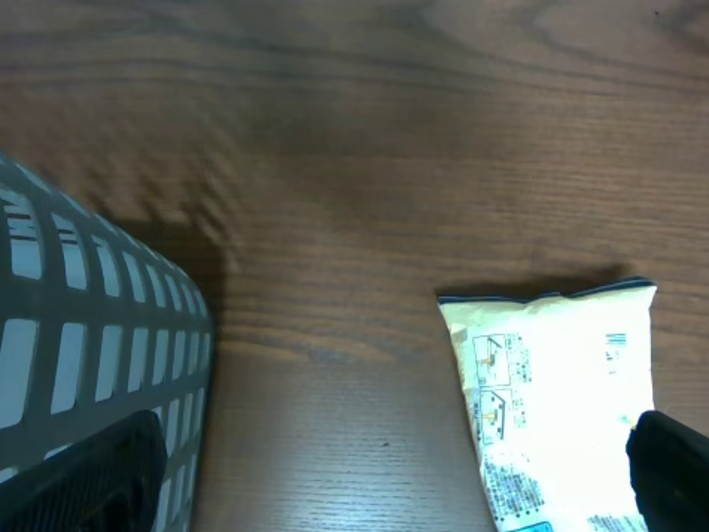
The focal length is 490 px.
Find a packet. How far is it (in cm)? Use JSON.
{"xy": [553, 350], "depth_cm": 28.7}
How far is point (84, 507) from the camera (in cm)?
7.6
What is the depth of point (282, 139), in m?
0.35
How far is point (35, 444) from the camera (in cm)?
13.2
